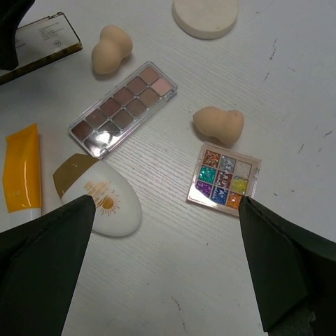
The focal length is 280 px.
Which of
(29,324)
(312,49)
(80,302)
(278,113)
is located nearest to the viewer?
(29,324)

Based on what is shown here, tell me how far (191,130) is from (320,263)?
0.882 feet

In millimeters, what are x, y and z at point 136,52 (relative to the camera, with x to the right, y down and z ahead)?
(-40, -146, 348)

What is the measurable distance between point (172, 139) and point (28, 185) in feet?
0.520

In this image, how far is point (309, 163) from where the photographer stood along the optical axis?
32.5cm

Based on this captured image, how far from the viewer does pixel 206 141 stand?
0.319 m

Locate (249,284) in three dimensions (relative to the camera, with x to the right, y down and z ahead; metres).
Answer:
(0.086, 0.123, 0.284)

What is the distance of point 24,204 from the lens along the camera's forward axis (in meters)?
0.268

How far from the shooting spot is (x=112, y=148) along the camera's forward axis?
31.1cm

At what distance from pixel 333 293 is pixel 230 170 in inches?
10.09

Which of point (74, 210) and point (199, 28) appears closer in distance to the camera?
point (74, 210)

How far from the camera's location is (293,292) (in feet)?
0.264

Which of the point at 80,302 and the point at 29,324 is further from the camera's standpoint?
the point at 80,302

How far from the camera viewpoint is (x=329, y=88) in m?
0.354

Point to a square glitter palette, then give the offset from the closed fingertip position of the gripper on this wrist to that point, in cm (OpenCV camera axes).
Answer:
[225,179], offset (6.6, -0.6, 16.0)

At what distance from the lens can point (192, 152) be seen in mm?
318

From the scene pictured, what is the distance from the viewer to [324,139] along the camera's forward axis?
13.16 inches

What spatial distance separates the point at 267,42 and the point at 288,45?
0.098 feet
